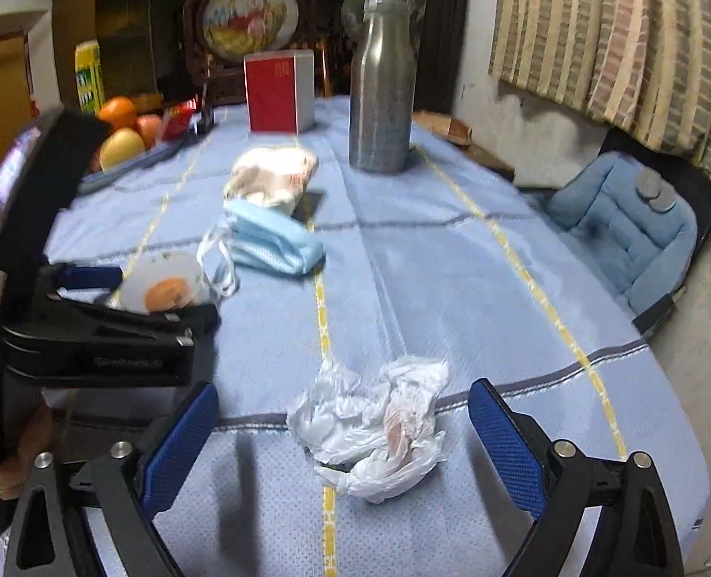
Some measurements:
What's the depth of the point at (176, 60) in this frame?
A) 123cm B) 264cm
B
Camera-to-point at (229, 507) range?
A) 6cm B) 10cm C) 16cm D) 26cm
B
whether the point at (314, 567) is farther from the viewer than the point at (208, 229)
A) No B) Yes
A
Estimate how far from the lens the point at (342, 212) is.
A) 16cm B) 28cm
B
